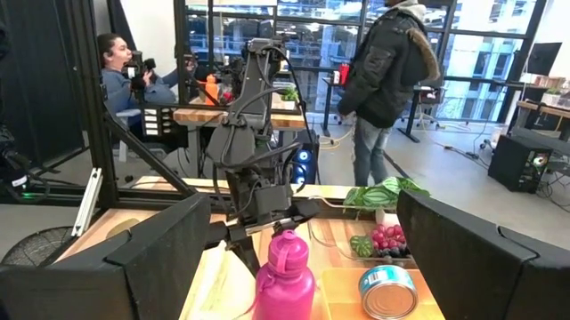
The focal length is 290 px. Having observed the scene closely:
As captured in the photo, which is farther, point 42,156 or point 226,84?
point 42,156

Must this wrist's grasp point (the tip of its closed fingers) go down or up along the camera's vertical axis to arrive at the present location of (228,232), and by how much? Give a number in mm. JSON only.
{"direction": "down", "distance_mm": 87}

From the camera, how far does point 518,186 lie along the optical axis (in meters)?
2.949

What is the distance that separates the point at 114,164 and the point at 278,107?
3.902 ft

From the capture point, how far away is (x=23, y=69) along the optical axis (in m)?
2.438

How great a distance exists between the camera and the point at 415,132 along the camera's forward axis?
4.802m

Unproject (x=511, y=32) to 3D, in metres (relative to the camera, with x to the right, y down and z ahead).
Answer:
(3.368, -1.843, 4.214)

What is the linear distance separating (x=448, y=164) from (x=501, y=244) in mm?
4072

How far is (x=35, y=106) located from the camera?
257.9 cm

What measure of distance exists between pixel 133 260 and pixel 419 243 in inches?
3.27

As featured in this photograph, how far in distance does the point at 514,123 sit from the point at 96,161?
4.391 metres

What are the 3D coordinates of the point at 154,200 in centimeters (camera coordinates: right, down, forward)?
(-32.3, 10.8, 72.5)

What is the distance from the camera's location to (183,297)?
8.5 centimetres

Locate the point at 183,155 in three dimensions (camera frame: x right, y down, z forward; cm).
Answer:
(-67.3, -1.6, 195.2)

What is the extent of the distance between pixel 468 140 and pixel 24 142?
5469 mm

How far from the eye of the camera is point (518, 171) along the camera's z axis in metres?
2.912

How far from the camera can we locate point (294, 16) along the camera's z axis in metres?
4.067

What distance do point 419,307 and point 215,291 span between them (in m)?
0.341

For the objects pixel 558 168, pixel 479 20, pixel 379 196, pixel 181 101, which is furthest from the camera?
pixel 479 20

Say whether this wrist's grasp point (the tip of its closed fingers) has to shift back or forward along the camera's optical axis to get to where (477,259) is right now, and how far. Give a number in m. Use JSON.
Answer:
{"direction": "back", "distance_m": 0.040}

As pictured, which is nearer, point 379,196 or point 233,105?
point 233,105

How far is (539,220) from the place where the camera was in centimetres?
245.9

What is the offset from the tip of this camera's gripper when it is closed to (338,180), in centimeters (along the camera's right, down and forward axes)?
(55.9, 22.0, 284.6)

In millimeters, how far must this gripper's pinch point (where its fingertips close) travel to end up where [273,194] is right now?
281

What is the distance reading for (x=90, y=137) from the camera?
63.1cm

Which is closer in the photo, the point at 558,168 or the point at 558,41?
the point at 558,168

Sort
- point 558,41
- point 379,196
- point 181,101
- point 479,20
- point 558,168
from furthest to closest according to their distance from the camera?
point 479,20 > point 558,41 > point 558,168 > point 181,101 > point 379,196
